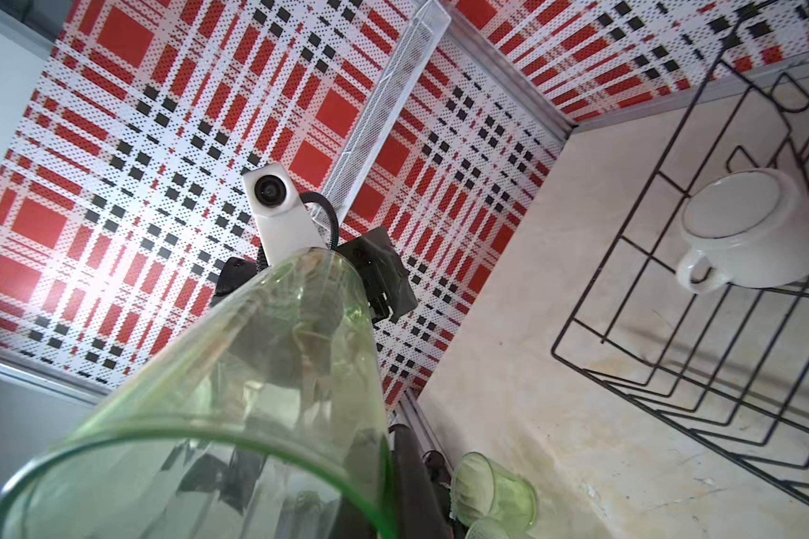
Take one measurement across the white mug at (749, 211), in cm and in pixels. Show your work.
Physical size ≈ 11.0 cm
Edges: (746, 170), (757, 287)
Size in the image = √((757 - 746)² + (287 - 170)²) = 118 px
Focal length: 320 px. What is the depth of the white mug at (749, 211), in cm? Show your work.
Depth = focal length × physical size / size in the image = 320 × 11.0 / 118 = 29.8 cm
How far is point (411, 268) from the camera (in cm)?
79.2
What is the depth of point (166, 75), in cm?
59.5
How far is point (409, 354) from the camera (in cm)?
83.8
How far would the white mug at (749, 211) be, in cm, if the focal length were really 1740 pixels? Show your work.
Depth = focal length × physical size / size in the image = 1740 × 11.0 / 118 = 162.2 cm
